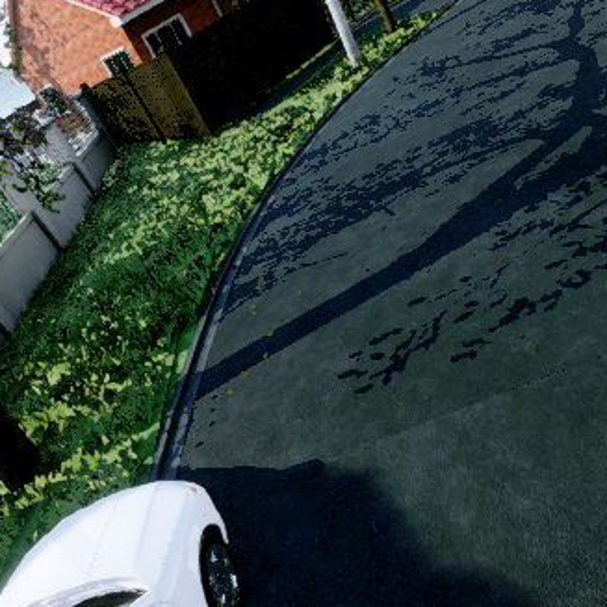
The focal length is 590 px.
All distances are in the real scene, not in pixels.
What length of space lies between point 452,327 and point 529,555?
247 cm

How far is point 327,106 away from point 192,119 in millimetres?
4560

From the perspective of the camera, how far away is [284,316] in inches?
293

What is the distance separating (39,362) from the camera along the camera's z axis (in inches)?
353

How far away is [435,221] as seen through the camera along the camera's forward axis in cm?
763

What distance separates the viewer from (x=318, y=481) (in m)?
5.03

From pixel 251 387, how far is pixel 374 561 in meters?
2.72

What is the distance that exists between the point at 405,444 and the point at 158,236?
28.8 feet

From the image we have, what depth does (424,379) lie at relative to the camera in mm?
5445

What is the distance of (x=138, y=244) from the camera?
12.1 m

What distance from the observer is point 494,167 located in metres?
8.08

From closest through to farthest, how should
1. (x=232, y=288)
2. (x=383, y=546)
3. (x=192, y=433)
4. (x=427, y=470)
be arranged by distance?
(x=383, y=546)
(x=427, y=470)
(x=192, y=433)
(x=232, y=288)

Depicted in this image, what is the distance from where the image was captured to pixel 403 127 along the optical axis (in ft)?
35.7

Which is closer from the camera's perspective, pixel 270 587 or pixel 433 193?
pixel 270 587

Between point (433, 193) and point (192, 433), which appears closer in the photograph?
point (192, 433)

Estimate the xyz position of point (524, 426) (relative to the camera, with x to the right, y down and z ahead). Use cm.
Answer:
(167, 93, 456)

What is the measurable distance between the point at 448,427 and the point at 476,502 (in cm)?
75

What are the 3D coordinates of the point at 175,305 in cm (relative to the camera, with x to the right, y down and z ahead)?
(-195, 2, 894)

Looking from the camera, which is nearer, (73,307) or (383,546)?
(383,546)

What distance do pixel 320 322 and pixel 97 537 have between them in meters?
3.51

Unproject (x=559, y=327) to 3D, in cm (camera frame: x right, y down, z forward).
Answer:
(221, 20, 522)

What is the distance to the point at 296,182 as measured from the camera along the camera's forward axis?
11151 millimetres

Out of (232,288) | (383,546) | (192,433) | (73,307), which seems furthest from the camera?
(73,307)
